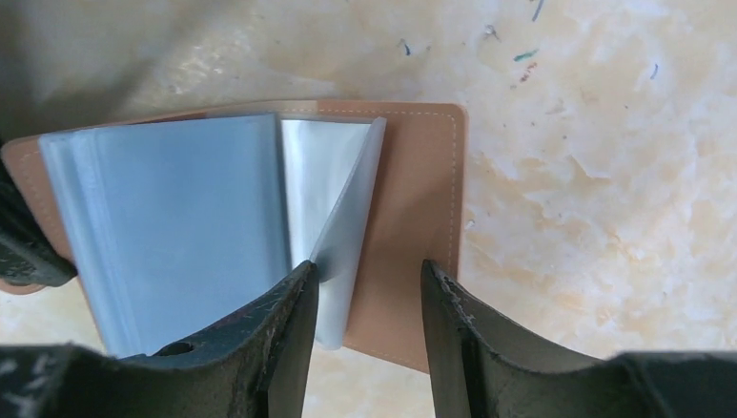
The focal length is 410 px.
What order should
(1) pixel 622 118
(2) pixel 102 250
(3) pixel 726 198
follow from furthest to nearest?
(3) pixel 726 198 → (1) pixel 622 118 → (2) pixel 102 250

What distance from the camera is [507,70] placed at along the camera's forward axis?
0.17 m

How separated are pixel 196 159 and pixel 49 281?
0.242 feet

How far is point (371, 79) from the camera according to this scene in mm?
166

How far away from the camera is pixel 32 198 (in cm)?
13.2

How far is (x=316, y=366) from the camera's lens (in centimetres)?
20.7

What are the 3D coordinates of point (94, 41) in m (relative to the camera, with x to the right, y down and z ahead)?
(-0.097, -0.059, 0.148)

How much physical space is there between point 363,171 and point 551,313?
0.470ft

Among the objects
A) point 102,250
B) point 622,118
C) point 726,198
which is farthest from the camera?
point 726,198

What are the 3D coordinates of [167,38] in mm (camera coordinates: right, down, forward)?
(-73, -62, 151)

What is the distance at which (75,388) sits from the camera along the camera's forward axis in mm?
34

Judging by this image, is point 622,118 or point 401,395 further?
point 401,395

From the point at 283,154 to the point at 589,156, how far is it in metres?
0.14

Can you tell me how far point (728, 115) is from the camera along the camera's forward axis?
196 millimetres

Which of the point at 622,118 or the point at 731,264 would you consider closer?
the point at 622,118

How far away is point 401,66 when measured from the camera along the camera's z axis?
0.17 m

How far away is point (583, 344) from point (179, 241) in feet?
0.71

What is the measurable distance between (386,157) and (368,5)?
0.197 ft

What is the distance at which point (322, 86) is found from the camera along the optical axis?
164 mm

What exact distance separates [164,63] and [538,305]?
206 mm

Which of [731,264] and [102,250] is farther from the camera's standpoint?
[731,264]

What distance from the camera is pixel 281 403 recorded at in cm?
8.9

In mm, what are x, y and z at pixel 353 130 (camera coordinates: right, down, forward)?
(-5, -27, 143)
